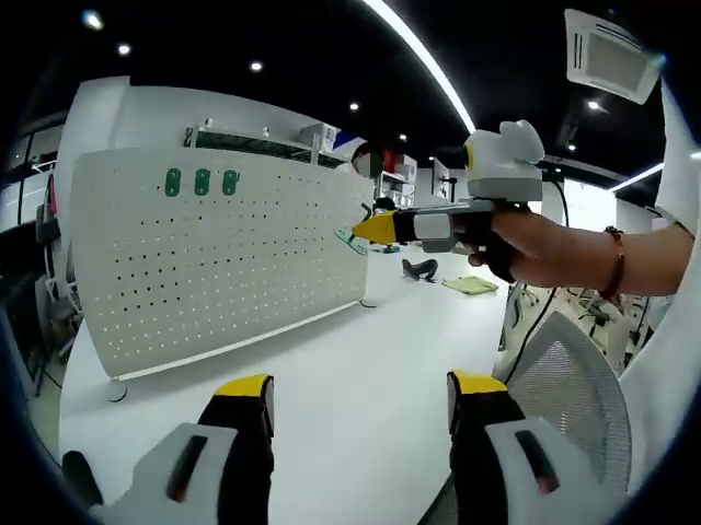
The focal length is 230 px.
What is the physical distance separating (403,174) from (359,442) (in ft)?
16.896

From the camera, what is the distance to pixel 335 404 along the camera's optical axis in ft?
0.985

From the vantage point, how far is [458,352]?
44.6 cm

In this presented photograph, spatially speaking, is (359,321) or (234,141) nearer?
(359,321)

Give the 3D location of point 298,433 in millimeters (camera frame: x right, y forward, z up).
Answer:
(-74, 236, -213)

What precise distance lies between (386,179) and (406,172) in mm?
728

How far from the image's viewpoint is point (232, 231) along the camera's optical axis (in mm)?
360

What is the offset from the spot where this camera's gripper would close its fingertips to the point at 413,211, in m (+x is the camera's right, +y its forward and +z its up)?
(0.051, 0.064, 0.098)

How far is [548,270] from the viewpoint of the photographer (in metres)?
0.149

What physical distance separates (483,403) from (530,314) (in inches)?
134.91

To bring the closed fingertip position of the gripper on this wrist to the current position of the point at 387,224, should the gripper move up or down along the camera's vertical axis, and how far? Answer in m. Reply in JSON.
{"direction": "up", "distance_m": 0.089}

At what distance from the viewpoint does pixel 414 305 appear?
0.711 m

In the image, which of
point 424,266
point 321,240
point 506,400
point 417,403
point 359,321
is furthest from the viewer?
point 424,266

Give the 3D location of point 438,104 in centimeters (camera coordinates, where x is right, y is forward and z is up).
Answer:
(134.3, 290.4, 266.4)

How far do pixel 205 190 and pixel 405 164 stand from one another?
5134mm

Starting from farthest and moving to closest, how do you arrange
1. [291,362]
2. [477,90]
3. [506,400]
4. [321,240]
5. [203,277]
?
[477,90]
[321,240]
[291,362]
[203,277]
[506,400]

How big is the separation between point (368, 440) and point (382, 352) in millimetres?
221

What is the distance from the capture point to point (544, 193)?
3979mm

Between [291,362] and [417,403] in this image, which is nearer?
[417,403]

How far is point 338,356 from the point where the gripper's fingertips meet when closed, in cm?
32.6

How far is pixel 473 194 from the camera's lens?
7.61 inches

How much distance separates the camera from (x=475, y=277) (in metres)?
1.035

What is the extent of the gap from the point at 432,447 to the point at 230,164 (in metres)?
0.523

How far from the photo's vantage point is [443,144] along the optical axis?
466.2 cm

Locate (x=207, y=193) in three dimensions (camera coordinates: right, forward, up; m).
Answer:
(-0.241, 0.306, 0.122)

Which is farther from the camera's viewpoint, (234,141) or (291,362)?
(234,141)

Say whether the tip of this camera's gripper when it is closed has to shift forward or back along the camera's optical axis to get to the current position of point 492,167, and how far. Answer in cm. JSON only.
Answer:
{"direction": "forward", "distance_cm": 2.1}
